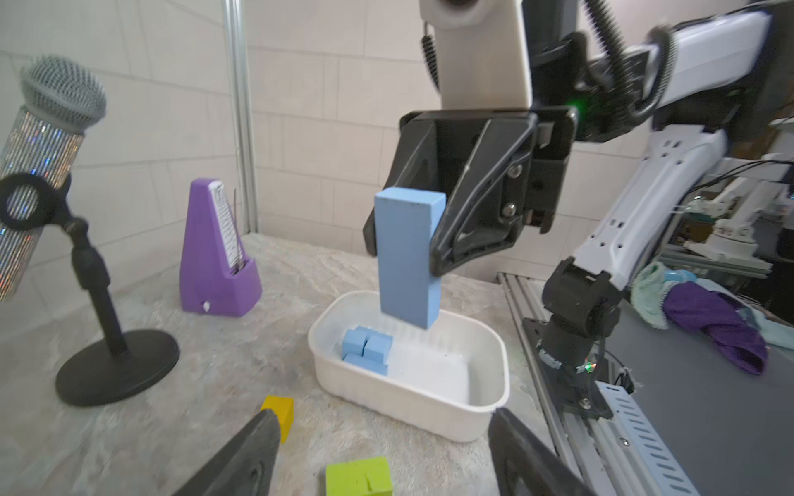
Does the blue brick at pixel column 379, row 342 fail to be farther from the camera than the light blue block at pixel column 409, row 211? No
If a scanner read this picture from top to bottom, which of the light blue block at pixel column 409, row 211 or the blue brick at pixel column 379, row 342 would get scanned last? The blue brick
